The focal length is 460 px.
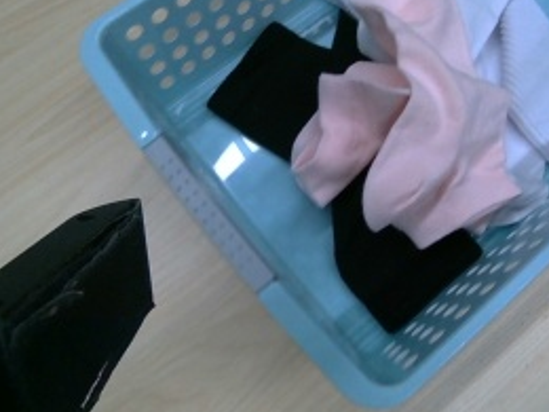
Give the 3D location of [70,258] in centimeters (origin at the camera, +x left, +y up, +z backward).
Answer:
(3.0, -0.8, -7.2)

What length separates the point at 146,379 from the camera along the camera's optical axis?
0.860 feet

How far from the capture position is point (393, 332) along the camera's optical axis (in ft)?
0.804

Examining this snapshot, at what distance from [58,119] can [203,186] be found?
0.515ft

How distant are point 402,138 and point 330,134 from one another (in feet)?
0.146

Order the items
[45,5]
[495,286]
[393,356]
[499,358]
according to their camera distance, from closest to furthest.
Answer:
1. [495,286]
2. [393,356]
3. [499,358]
4. [45,5]

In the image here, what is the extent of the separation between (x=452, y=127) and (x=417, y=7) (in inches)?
3.58

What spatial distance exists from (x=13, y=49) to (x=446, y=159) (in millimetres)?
285

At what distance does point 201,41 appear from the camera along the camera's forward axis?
264mm

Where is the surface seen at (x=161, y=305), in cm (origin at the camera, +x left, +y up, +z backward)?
(6.3, -5.6, -27.0)

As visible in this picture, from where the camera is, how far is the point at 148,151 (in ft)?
0.661

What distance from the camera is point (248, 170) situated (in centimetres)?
27.9

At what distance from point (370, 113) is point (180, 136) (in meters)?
0.119

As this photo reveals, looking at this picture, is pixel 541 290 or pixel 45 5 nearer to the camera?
pixel 541 290

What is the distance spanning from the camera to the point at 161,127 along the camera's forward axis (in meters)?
0.214

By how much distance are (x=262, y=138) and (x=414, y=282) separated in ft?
0.400

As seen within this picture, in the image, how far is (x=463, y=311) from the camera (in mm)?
186

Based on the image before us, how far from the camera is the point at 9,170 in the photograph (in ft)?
0.975

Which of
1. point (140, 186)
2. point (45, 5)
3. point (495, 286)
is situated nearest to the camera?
point (495, 286)

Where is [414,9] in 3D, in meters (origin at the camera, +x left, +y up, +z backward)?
(-0.082, 0.114, -0.254)

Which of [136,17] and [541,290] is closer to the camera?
[136,17]

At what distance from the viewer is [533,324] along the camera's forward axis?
24.7 centimetres
